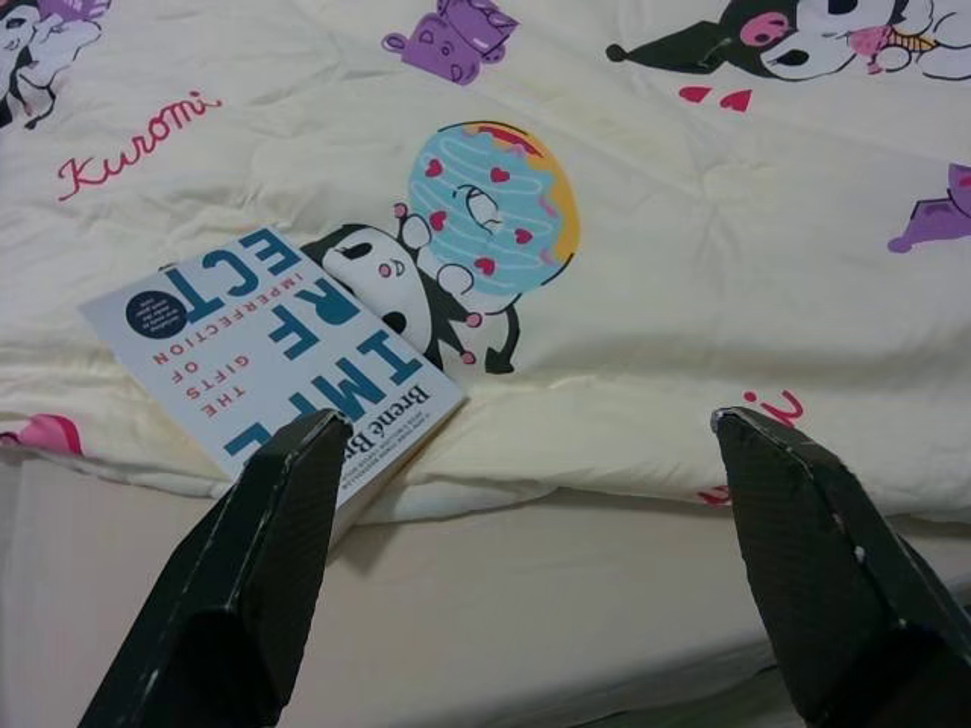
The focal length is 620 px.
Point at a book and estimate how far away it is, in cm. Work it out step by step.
Position in the image: (266, 366)
Edges: (192, 436), (341, 287)
Size in pixels = √((341 − 192)² + (436 − 287)²) = 211 px
Physical size ≈ 13.7 cm
Distance from the camera = focal length × physical size / size in pixels = 620 × 13.7 / 211 = 40.3 cm
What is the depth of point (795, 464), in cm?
8.2
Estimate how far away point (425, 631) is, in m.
0.36
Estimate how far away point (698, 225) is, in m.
0.40
